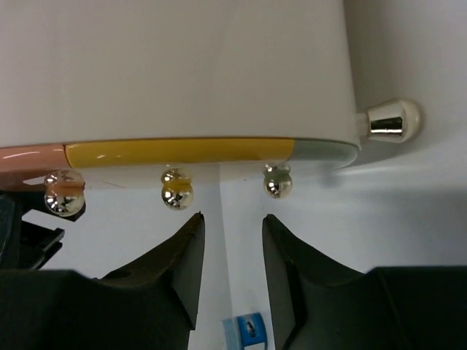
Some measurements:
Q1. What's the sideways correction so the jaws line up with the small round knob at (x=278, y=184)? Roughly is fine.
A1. Measured sideways from the fingers, the position of the small round knob at (x=278, y=184) is 3 centimetres right.

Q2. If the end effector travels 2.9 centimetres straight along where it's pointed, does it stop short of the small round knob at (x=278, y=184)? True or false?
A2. true

